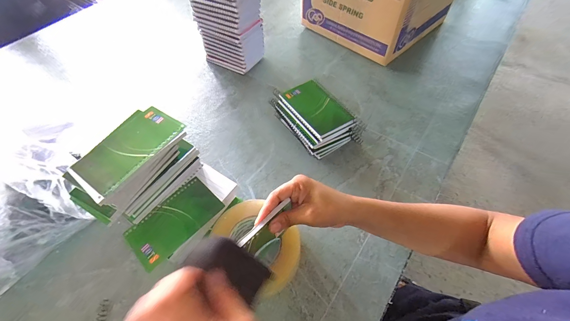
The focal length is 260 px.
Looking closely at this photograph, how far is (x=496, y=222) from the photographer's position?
33.0 centimetres

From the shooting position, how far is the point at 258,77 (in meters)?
0.637

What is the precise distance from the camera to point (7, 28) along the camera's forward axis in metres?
1.409

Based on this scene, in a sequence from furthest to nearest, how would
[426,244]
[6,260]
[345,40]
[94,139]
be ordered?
[94,139], [345,40], [6,260], [426,244]

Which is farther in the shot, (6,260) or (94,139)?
(94,139)

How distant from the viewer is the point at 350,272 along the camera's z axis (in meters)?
0.382

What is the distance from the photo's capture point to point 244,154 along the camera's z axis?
504 millimetres

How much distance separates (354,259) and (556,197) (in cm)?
186.3

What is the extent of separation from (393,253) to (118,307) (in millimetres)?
409

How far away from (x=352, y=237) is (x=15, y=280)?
20.40 inches

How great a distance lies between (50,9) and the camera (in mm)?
1353

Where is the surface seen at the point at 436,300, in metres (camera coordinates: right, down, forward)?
(0.268, 0.246, 0.455)

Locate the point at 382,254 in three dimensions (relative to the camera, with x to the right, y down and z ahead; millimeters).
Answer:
(147, 143, 393)

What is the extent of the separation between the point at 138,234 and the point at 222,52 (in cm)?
46.0

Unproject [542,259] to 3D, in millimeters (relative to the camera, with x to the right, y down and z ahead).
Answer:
(262, 101, 263)

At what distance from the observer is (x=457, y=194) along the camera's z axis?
1.581 metres

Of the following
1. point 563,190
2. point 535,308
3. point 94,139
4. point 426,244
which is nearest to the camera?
point 535,308

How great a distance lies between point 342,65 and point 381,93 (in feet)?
0.423

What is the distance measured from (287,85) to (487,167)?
1.529m

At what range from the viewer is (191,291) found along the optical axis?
18.7 cm

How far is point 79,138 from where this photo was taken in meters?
0.774

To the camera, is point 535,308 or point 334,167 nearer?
point 535,308

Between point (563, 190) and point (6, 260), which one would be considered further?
point (563, 190)
